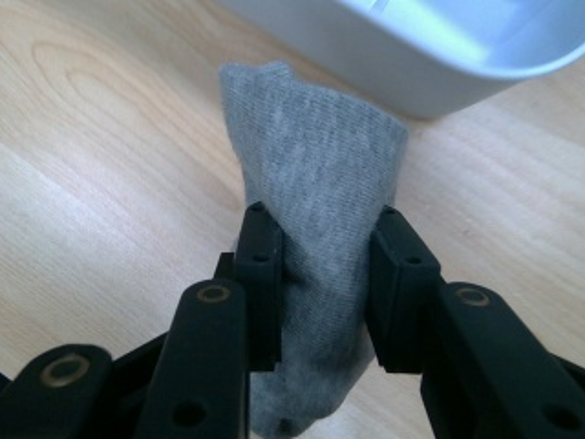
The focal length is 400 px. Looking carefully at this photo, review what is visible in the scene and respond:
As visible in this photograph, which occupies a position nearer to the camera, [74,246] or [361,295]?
[361,295]

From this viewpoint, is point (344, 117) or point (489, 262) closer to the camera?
point (344, 117)

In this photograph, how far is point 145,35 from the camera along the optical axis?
7.34 inches

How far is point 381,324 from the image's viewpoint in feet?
0.268

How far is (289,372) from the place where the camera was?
0.295 feet

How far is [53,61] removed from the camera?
187mm

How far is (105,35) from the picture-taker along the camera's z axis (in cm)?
18.6

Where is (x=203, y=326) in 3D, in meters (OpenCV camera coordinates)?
(-0.014, 0.016, 0.061)

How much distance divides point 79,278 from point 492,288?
0.199 metres

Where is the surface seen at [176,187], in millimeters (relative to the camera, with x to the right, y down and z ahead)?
(-55, -15, 189)

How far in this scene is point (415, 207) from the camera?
7.47 inches

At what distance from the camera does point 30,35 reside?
18.6cm

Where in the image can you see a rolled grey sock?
(315,183)

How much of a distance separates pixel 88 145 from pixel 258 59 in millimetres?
91

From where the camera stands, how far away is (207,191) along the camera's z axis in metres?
0.189

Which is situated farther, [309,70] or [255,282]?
[309,70]

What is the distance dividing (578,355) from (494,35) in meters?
0.158

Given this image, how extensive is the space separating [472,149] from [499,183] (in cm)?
2.1
